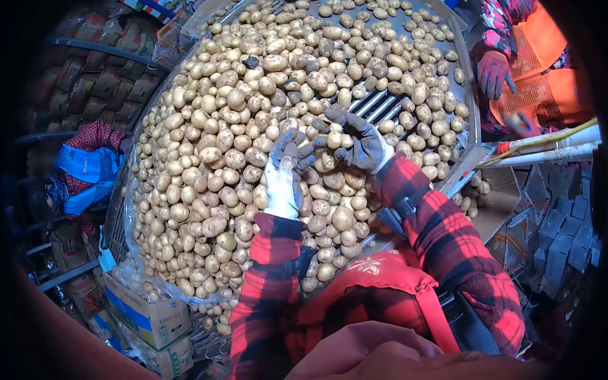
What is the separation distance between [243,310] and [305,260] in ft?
0.545

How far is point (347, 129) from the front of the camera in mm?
380

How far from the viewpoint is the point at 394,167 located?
1.152ft

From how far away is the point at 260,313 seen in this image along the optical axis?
0.309 m

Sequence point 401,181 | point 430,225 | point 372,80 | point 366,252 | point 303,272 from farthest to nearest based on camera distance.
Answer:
point 366,252 → point 372,80 → point 303,272 → point 401,181 → point 430,225

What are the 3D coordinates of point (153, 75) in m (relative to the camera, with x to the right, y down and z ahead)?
(-1.552, -1.191, 1.326)

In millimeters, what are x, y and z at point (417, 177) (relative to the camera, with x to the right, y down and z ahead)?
(219, -26, 336)

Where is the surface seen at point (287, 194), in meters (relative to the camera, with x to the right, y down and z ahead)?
(-0.028, 0.008, 0.328)

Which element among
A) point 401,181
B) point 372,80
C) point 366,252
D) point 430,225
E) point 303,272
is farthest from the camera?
point 366,252

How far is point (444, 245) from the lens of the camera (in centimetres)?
24.2

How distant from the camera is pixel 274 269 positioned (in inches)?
13.28

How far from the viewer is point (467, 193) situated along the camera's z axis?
23.08 inches

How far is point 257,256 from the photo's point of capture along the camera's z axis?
1.083ft

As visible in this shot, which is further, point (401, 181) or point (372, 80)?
point (372, 80)

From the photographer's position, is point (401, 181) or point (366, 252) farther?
point (366, 252)

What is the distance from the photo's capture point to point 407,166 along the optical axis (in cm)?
34.2

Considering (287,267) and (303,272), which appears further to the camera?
(303,272)

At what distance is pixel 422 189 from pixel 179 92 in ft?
2.018

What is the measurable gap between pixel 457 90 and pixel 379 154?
17.35 inches

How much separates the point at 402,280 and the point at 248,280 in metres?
0.270

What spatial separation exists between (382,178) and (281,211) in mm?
208

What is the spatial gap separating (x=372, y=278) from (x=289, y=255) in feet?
0.515

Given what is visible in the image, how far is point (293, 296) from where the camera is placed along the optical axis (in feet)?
1.159
